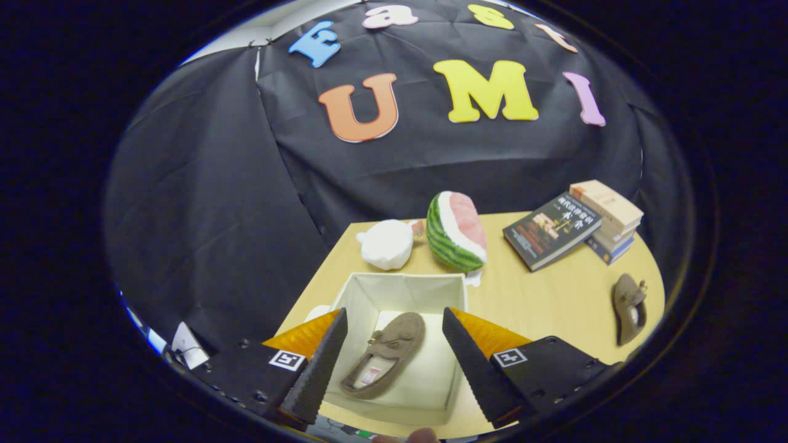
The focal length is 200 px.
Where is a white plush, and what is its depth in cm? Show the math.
Pixel: (386, 240)
Edge pixels: (361, 244), (412, 244)
Span in the image = 412 - 361 = 51 px
True span: about 13.5 cm
Depth = focal length * true span / span in the image = 200 * 13.5 / 51 = 52.9 cm
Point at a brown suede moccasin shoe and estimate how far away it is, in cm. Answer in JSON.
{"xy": [395, 343], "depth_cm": 30.7}
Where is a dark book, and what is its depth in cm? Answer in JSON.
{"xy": [556, 226], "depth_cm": 40.8}
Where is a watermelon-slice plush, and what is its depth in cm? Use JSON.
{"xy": [455, 231], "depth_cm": 44.0}
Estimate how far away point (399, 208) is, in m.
0.844
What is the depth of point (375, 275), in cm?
31.8
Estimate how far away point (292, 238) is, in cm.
86.1
